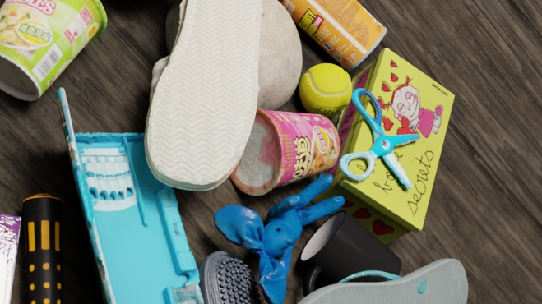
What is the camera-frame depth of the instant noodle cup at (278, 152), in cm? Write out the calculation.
Opposite edges: (243, 153), (340, 152)
Real size parallel to the image plane ≈ 11.0 cm
Size in the image = sqrt((340 - 243)^2 + (153 - 152)^2) = 97 px
Focal length ≈ 750 px
Depth = focal length * real size / size in the image = 750 * 11.0 / 97 = 85.1 cm
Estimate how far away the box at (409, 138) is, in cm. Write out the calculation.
Opposite edges: (411, 64), (369, 231)
Real size parallel to the image plane ≈ 21.5 cm
Size in the image = sqrt((411 - 369)^2 + (231 - 64)^2) = 172 px
Depth = focal length * real size / size in the image = 750 * 21.5 / 172 = 93.8 cm
